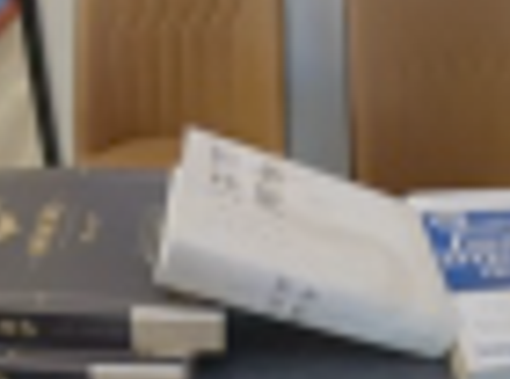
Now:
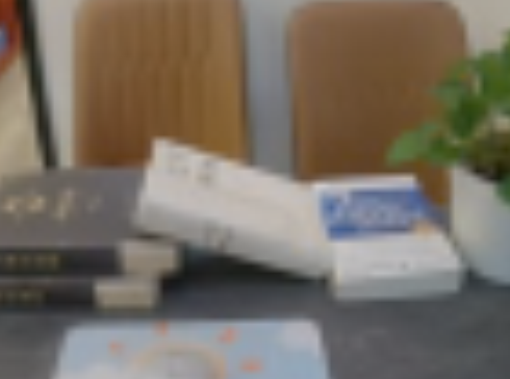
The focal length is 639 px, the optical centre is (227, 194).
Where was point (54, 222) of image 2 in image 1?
[28, 260]
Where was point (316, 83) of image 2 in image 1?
[380, 52]
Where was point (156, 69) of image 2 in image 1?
[176, 27]
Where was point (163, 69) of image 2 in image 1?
[185, 27]
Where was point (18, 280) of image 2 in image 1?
out of view
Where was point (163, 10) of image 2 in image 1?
out of view
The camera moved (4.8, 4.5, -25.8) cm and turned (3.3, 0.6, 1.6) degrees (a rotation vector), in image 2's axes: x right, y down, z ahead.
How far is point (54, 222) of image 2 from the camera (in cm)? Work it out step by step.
Match in image 1: (28, 260)
Lens distortion: too large to triangulate
Depth ≈ 68.7 cm
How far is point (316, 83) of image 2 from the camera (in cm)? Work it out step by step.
Match in image 1: (380, 52)
Lens distortion: too large to triangulate
Depth ≈ 123.8 cm
